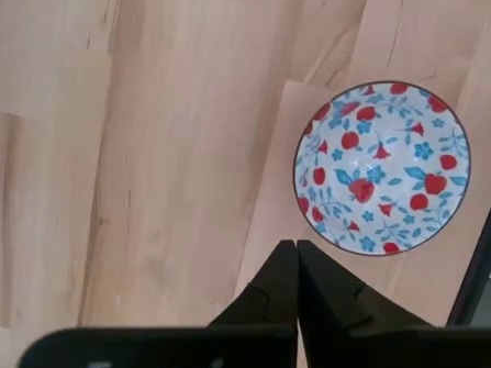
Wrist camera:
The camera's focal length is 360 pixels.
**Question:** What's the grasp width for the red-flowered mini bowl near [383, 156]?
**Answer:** 11.9 centimetres

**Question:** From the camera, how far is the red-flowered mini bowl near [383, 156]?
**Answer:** 28.3 centimetres

